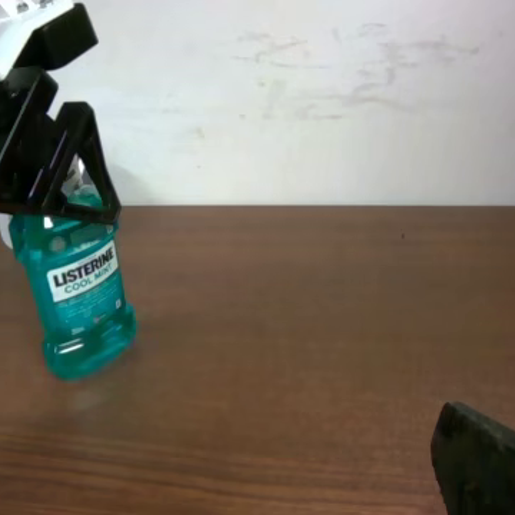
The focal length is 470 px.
Input: In the direction the fingers point, how far is the teal Listerine bottle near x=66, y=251 ahead of the jaws?
(A) 8.6 in
(B) 18.0 in
(C) 4.1 in
(D) 37.9 in
Output: A
Input: How much do the fingers need to go left or right to get in line with the teal Listerine bottle?
(A) 3.7 in to the left
(B) 3.7 in to the right
Output: A
